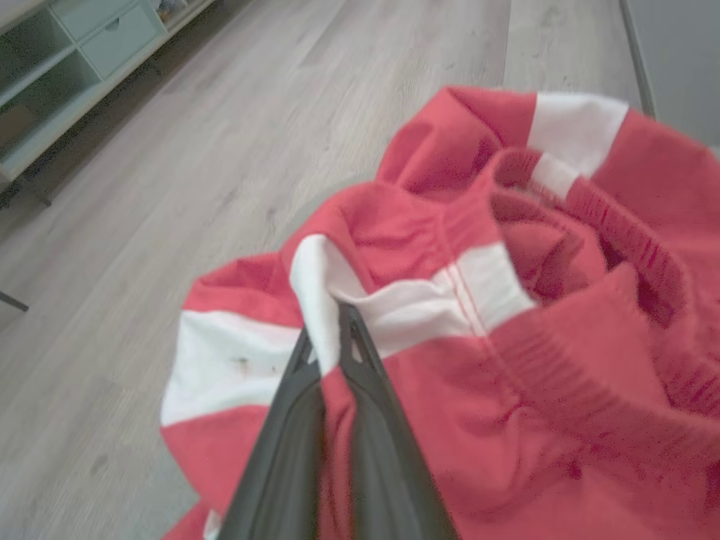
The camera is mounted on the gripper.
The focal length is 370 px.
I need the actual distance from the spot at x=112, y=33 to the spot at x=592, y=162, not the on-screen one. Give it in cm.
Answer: 193.0
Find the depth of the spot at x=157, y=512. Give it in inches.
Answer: 6.6
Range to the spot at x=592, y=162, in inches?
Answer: 6.2
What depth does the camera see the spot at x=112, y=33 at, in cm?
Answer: 143.1
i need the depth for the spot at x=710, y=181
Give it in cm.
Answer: 14.0
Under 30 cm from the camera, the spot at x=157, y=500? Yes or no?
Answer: yes
